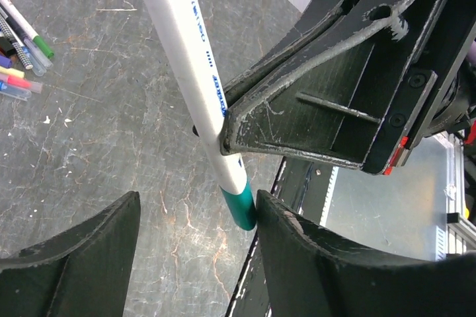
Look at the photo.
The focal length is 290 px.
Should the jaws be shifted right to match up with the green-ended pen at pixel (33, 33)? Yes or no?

No.

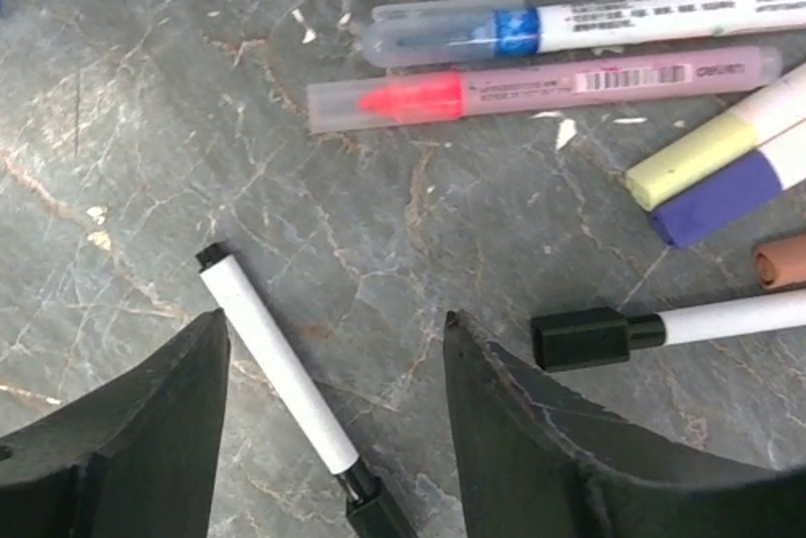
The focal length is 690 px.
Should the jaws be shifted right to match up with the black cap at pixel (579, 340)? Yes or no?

Yes.

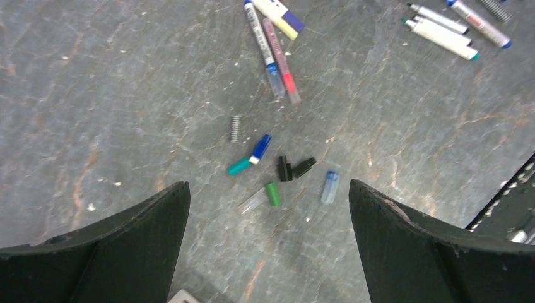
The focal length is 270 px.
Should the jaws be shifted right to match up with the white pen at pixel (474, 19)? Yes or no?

Yes.

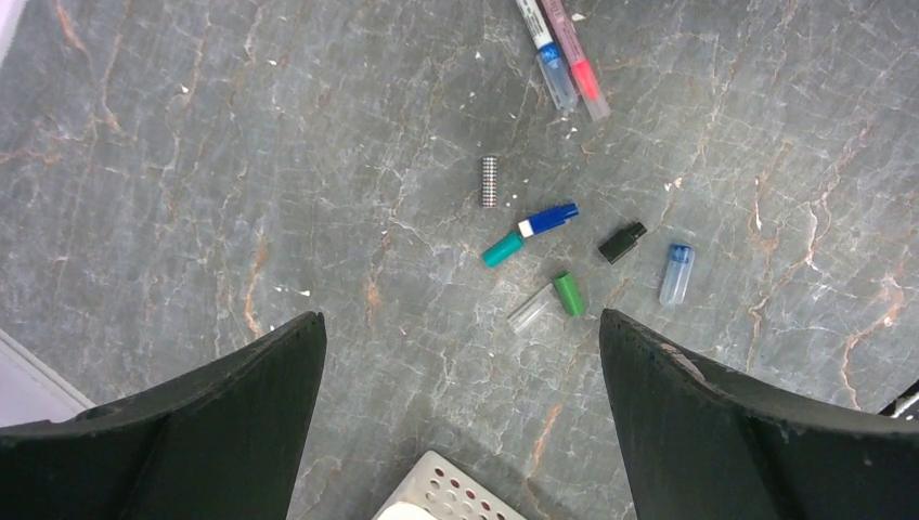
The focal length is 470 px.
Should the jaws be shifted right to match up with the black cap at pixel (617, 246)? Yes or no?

Yes.

